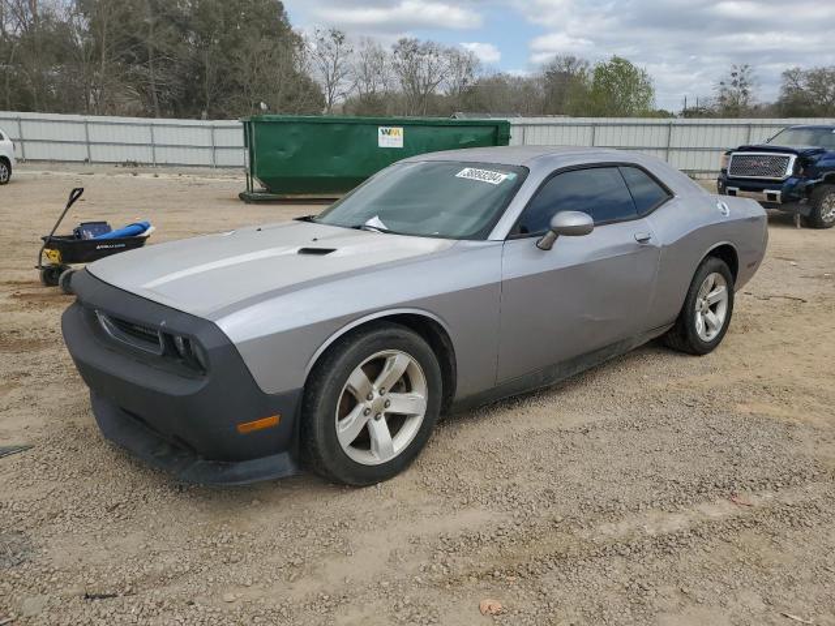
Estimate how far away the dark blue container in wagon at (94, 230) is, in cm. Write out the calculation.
Endpoints: (73, 233), (111, 227)
Physical span: about 37.5 cm
Span in pixels = sqrt((111 - 73)^2 + (233 - 227)^2) = 38 px
Focal length: about 700 px
Depth = focal length * physical span / span in pixels = 700 * 37.5 / 38 = 690.8 cm
